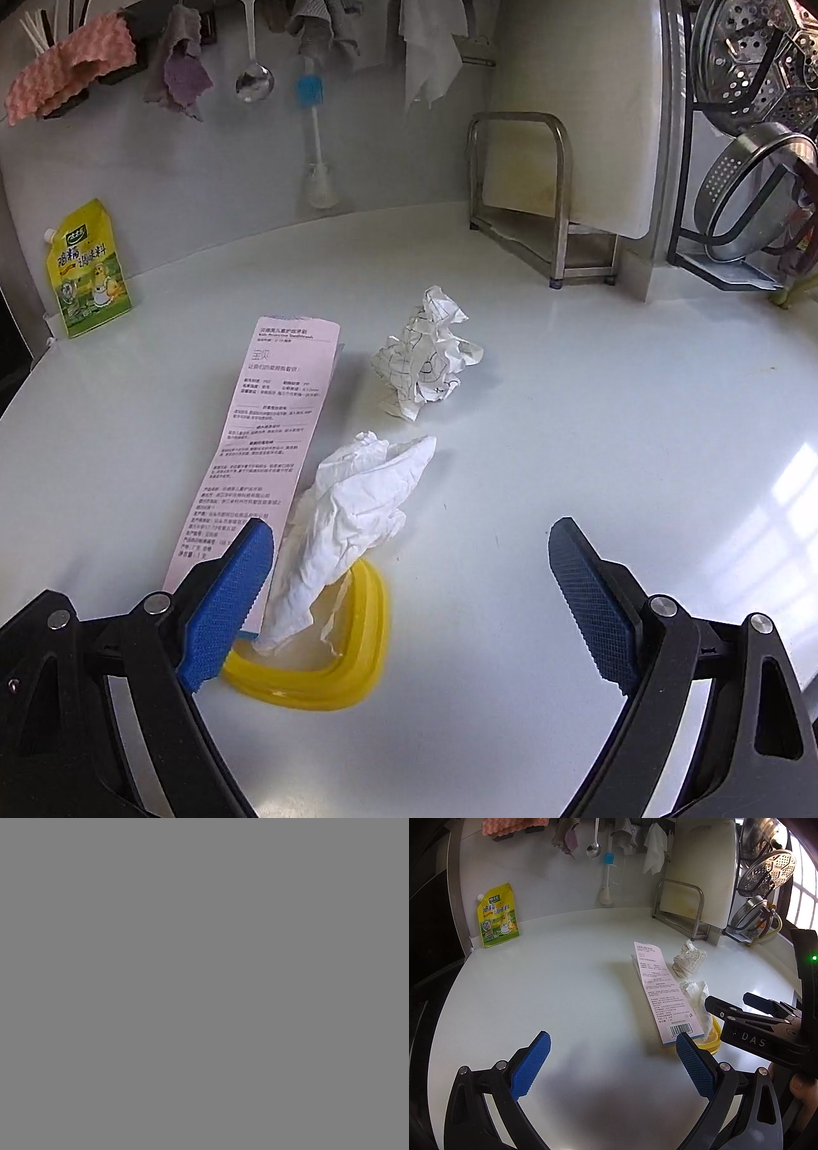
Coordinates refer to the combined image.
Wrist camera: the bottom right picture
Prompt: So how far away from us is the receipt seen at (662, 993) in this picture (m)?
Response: about 0.207 metres

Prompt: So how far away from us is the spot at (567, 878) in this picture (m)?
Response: about 0.370 metres

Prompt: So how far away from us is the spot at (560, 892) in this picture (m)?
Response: about 0.390 metres

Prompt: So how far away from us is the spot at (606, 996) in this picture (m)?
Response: about 0.230 metres

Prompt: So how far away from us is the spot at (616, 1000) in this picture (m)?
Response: about 0.225 metres

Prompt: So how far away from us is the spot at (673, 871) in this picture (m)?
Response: about 0.405 metres

